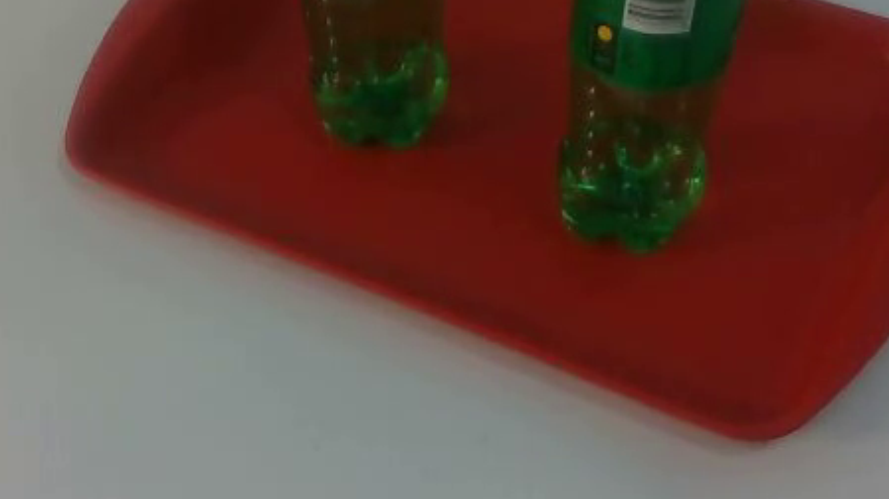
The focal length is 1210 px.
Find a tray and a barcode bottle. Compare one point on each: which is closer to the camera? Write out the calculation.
Tray: at (824, 224), depth: about 51.8 cm
Barcode bottle: at (656, 24), depth: about 41.6 cm
Comparison: 41.6 < 51.8
Closer: barcode bottle
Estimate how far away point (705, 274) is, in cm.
50.2
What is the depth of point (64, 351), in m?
0.491
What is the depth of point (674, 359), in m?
0.476
